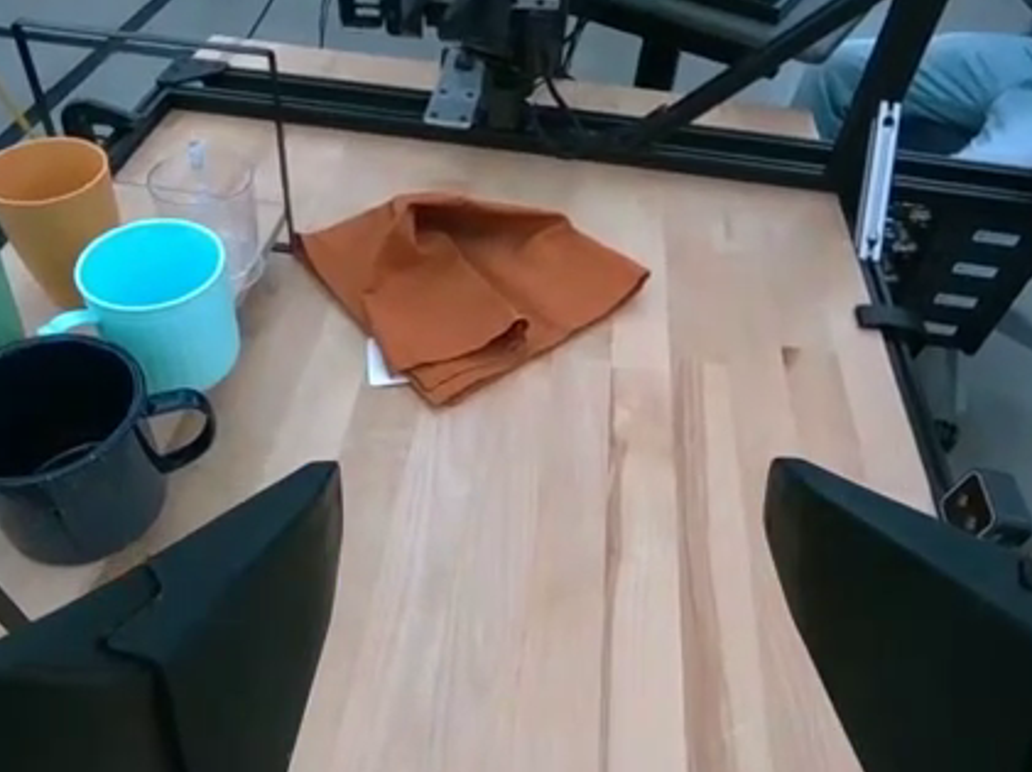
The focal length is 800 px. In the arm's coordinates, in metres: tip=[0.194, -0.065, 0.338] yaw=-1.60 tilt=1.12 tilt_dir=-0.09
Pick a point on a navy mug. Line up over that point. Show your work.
Navy mug: at (35, 437)
Where the gripper would land: below the picture
Offset right in the picture ≈ -0.238 m
Offset up in the picture ≈ 0.221 m
Picture right, in the arm's axes = (cos(yaw), sin(yaw)) = (cos(-1.60), sin(-1.60)) = (-0.029, -1.000)
Picture up, in the arm's axes = (-sin(yaw), cos(yaw)) = (1.000, -0.029)
Move = offset right × picture right + offset up × picture up = -0.238 × (-0.029, -1.000) + 0.221 × (1.000, -0.029) = (0.228, 0.232) m
Goal = tip + move = (0.194, -0.065) + (0.228, 0.232) = (0.422, 0.167) m
Distance to move = √(0.228² + 0.232²) = 0.325 m
Already lined up (within 0.02 m)? 0.325 ≥ 0.02, so no
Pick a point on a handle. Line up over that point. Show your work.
Handle: at (182, 400)
Where the gripper would land: below the picture
Offset right in the picture ≈ -0.150 m
Offset up in the picture ≈ 0.225 m
Picture right, in the arm's axes = (cos(yaw), sin(yaw)) = (cos(-1.60), sin(-1.60)) = (-0.029, -1.000)
Picture up, in the arm's axes = (-sin(yaw), cos(yaw)) = (1.000, -0.029)
Move = offset right × picture right + offset up × picture up = -0.150 × (-0.029, -1.000) + 0.225 × (1.000, -0.029) = (0.229, 0.143) m
Goal = tip + move = (0.194, -0.065) + (0.229, 0.143) = (0.423, 0.078) m
Distance to move = √(0.229² + 0.143²) = 0.270 m
Already lined up (within 0.02 m)? 0.270 ≥ 0.02, so no
